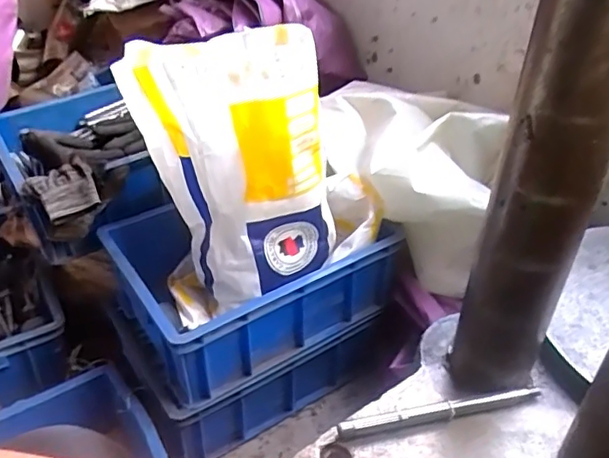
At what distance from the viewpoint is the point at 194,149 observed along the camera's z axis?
2.510 ft

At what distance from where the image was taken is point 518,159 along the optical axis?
348 millimetres

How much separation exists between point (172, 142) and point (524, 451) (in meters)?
0.569

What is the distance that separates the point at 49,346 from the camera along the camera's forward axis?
0.900 m

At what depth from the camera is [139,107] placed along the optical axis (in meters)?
0.757

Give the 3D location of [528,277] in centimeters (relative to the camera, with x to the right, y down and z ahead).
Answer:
(15.4, 3.3, 38.8)

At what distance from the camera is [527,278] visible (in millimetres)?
388

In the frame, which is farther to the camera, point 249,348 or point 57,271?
point 57,271

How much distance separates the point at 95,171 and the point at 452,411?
0.626 metres

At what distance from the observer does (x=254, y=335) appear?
31.01 inches

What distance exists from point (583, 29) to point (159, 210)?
737 millimetres

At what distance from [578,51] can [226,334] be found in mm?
565

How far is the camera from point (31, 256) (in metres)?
1.072

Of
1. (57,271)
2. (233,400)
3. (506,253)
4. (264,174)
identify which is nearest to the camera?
(506,253)

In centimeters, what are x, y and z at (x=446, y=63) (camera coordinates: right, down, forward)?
(27.4, -31.9, 109.1)

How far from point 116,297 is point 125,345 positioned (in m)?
0.088

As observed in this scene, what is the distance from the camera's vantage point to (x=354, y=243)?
0.858m

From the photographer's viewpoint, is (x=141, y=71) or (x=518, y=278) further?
(x=141, y=71)

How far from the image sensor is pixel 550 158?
1.081 ft

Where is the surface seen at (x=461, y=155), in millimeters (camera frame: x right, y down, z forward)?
(249, -116, 897)

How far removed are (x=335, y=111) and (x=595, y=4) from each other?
0.696 m

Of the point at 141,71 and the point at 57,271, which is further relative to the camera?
the point at 57,271

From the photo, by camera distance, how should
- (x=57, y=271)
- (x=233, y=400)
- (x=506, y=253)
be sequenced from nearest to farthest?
(x=506, y=253)
(x=233, y=400)
(x=57, y=271)
